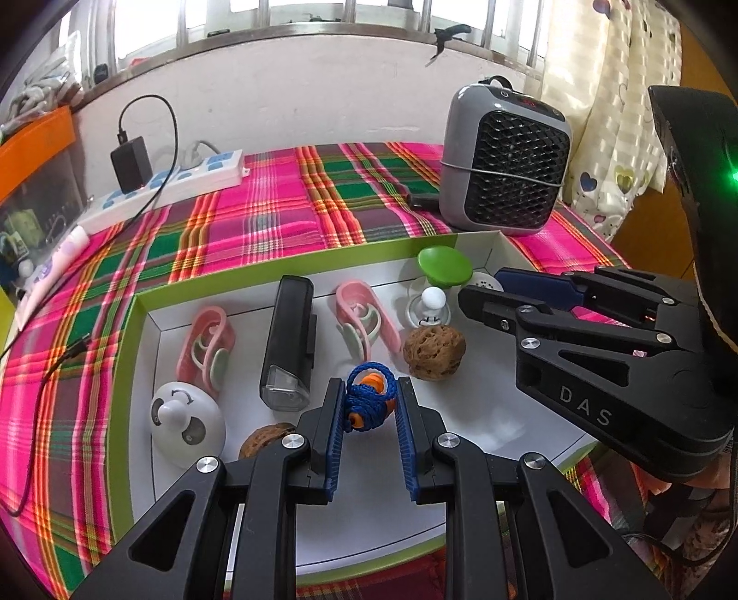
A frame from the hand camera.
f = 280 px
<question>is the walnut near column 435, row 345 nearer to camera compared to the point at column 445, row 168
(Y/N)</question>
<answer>Y</answer>
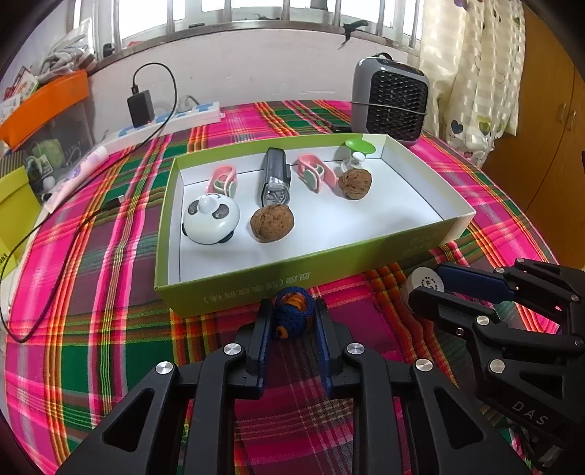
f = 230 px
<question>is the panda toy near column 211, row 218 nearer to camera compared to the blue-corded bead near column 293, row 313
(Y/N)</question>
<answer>N</answer>
